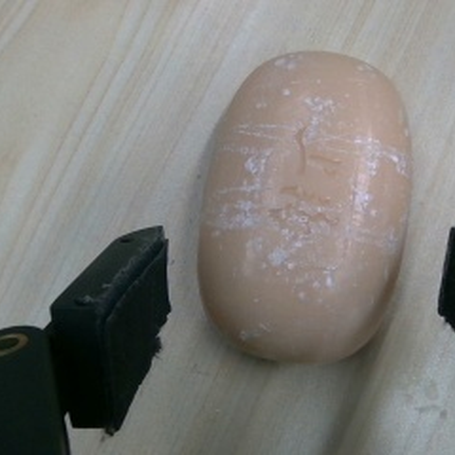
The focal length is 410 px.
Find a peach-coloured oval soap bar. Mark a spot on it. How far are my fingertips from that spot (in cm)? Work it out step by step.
Where the fingertips would meet: at (304, 255), depth ≈ 11.4 cm
Peach-coloured oval soap bar: at (308, 200), depth ≈ 10.9 cm
Ahead = object depth − fingertip depth = 10.9 − 11.4 = -0.5 cm
Right of the fingertips ≈ 0.1 cm
Down from the fingertips ≈ -1.5 cm
Total distance = √(ahead² + right² + down²) = √((-0.5)² + 0.1² + (-1.5)²) = 1.6 cm
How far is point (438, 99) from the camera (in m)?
0.142
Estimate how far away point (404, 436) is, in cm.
12.3
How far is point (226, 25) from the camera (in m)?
0.149
